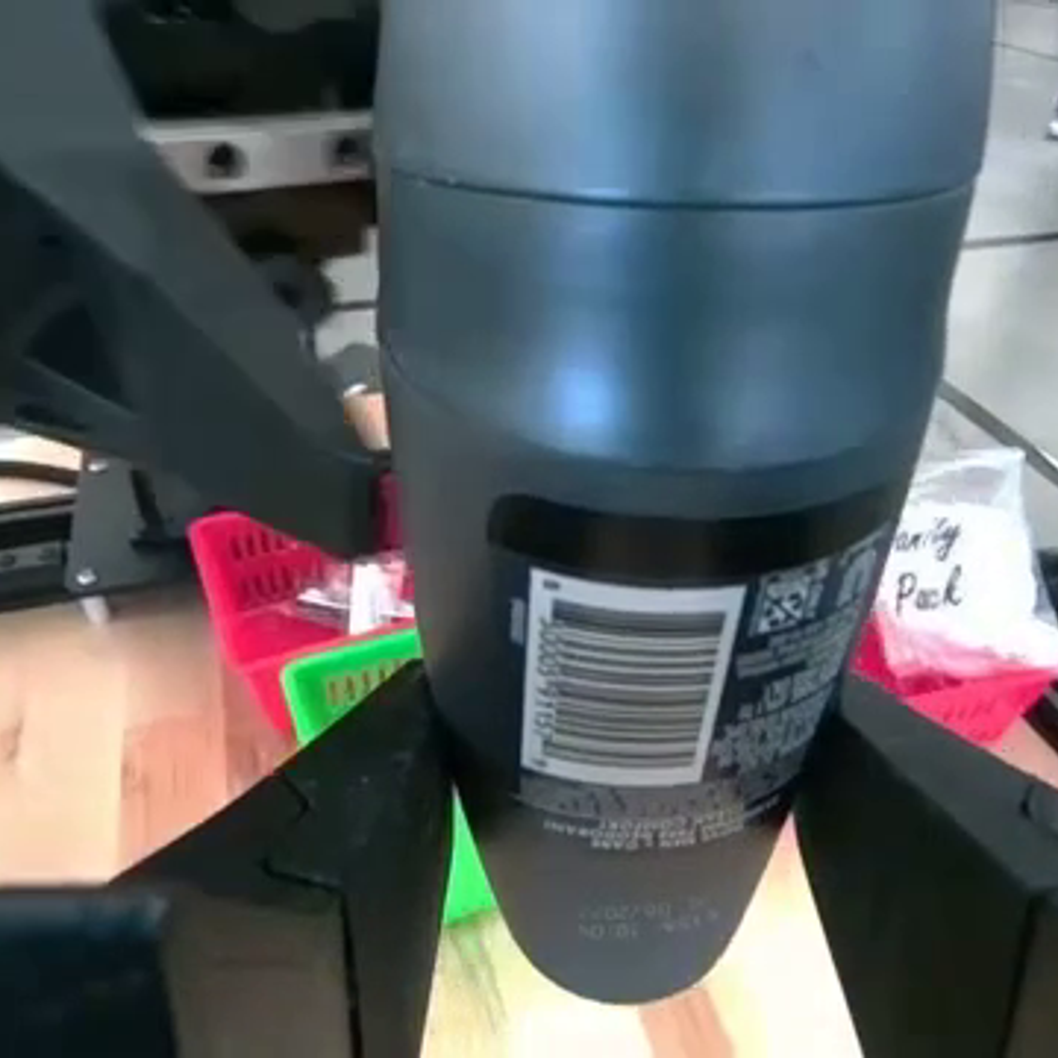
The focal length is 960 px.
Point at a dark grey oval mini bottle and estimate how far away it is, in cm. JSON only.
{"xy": [680, 166], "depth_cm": 5.5}
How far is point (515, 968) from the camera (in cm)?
34.3
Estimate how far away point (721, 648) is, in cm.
7.3
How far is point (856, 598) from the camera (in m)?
0.08
